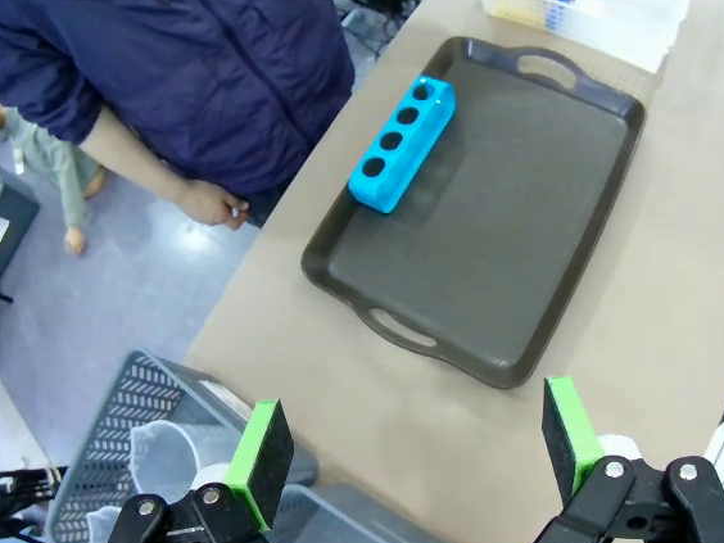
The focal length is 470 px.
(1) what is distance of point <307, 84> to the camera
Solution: Close to 0.645 metres.
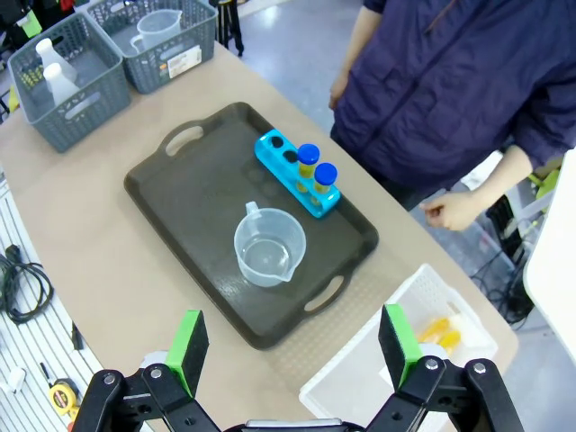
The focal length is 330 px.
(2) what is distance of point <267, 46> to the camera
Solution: Close to 1.976 metres.
